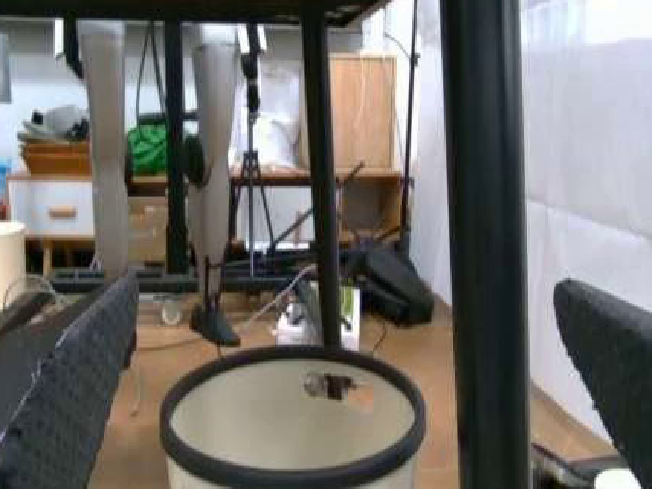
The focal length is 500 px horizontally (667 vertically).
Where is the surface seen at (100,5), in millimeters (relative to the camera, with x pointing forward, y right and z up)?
(873, -407, 321)

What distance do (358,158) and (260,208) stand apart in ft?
1.588

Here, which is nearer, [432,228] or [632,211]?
[632,211]

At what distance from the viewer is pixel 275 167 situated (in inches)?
92.90

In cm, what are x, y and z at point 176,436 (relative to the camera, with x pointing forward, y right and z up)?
(36.6, -11.6, -11.1)

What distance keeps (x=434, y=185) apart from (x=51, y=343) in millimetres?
2010

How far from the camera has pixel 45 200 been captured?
6.984 feet

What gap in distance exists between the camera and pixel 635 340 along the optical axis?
101 mm

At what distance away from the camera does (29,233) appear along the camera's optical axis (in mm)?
2157

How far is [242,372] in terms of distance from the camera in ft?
1.676

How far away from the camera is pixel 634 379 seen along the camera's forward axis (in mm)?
103

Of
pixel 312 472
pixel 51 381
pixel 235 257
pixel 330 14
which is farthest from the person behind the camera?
pixel 235 257

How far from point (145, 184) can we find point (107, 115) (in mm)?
1162

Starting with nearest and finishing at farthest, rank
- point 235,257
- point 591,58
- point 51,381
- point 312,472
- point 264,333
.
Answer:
point 51,381 → point 312,472 → point 591,58 → point 264,333 → point 235,257

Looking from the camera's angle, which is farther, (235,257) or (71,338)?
(235,257)

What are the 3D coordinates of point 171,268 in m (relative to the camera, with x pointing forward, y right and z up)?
(1.858, -0.596, -0.069)

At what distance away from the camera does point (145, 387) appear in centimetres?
142.8

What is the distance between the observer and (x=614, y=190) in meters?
1.079

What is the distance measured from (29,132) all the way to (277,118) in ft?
3.742

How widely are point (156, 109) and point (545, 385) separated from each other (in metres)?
1.952

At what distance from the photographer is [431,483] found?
1.094 metres

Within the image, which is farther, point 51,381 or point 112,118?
point 112,118

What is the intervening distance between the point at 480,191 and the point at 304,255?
5.950ft
